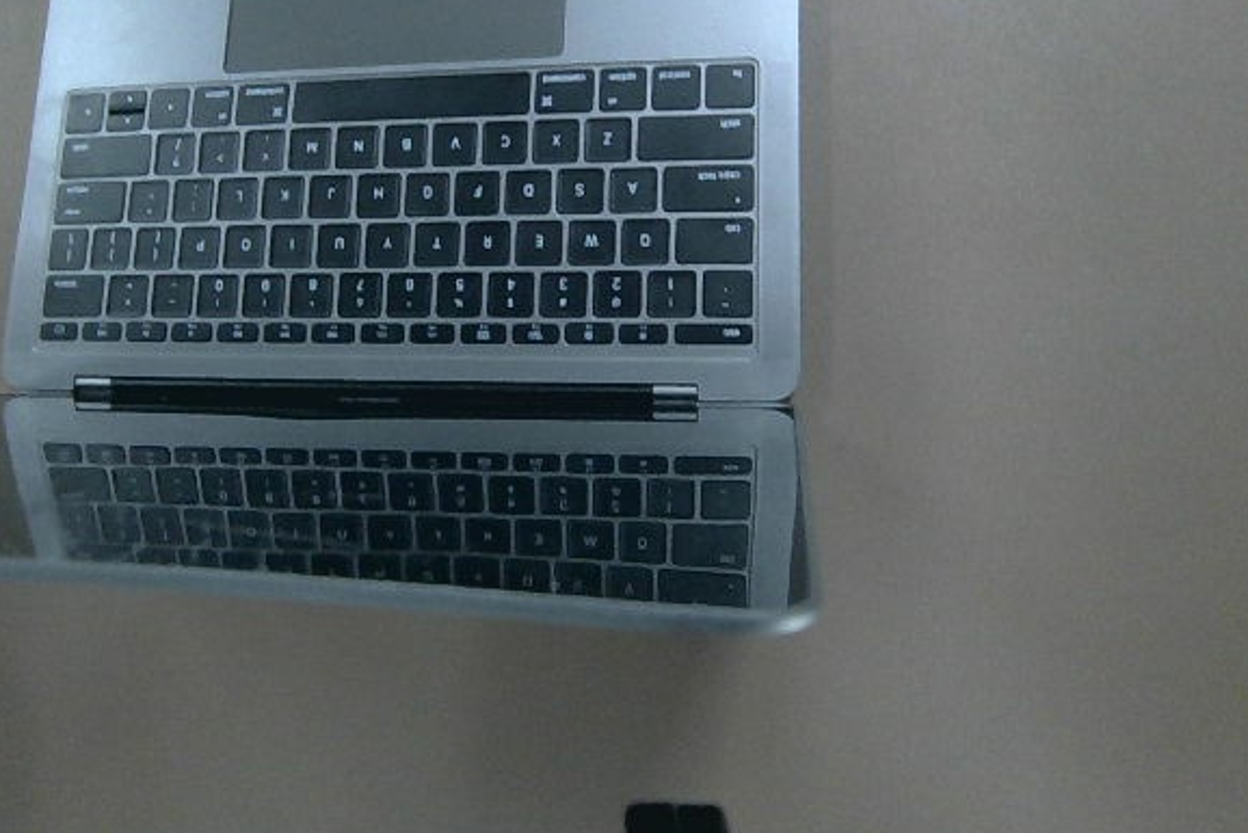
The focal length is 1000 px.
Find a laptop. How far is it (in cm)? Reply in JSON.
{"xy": [420, 137], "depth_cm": 37.4}
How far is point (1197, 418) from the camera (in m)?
0.317
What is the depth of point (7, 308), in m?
0.396
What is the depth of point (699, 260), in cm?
34.8
